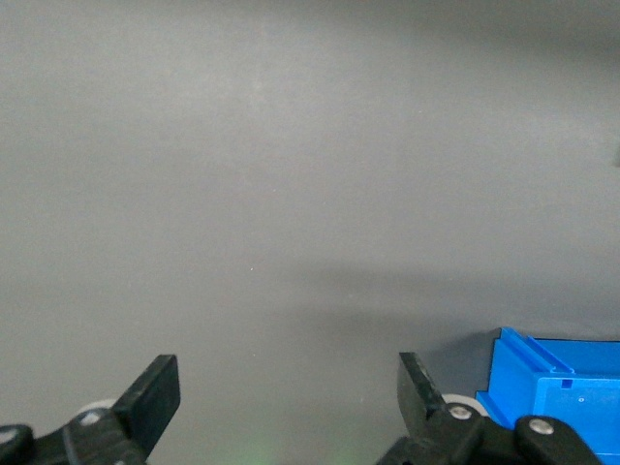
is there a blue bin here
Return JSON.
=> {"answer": true}
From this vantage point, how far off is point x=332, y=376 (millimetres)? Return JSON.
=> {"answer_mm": 614}
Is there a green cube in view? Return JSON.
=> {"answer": false}
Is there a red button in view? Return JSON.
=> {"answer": false}
